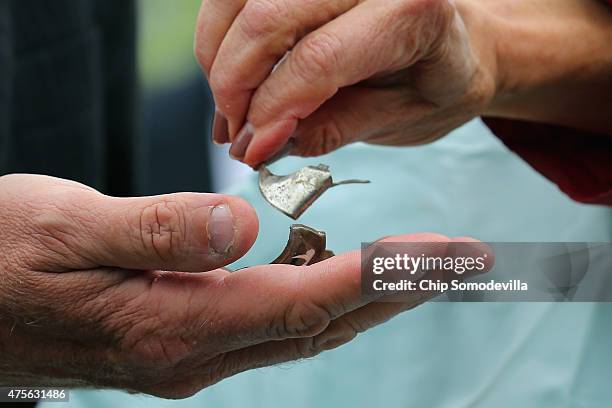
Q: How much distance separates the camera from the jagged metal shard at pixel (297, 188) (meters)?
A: 0.462m
